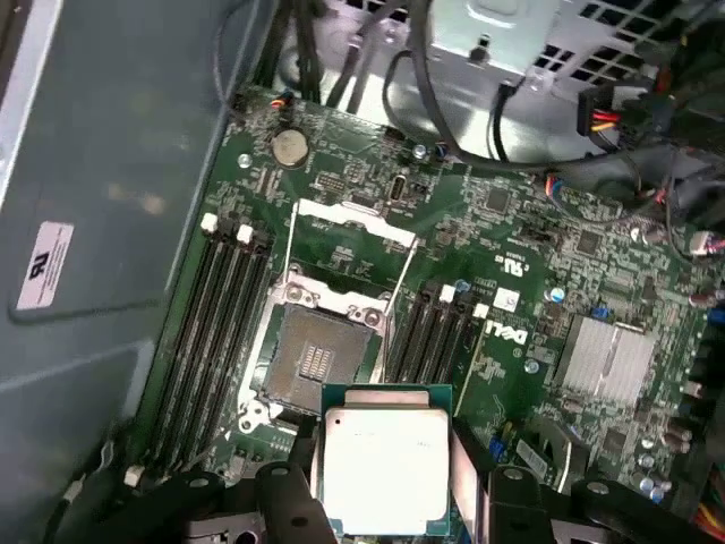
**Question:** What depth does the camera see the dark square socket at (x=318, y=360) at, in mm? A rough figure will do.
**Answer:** 259mm

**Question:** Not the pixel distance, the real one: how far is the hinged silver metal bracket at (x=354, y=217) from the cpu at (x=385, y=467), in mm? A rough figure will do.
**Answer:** 112mm

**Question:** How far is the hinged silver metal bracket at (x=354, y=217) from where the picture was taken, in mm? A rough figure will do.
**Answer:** 210mm

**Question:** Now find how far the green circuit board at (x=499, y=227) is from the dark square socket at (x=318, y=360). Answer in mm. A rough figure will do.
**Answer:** 130mm

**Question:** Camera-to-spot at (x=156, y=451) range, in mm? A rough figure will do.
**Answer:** 259mm

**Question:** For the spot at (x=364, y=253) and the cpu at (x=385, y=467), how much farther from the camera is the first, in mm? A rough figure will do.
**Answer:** 114mm

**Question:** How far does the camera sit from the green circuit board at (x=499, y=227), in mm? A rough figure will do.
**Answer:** 261mm

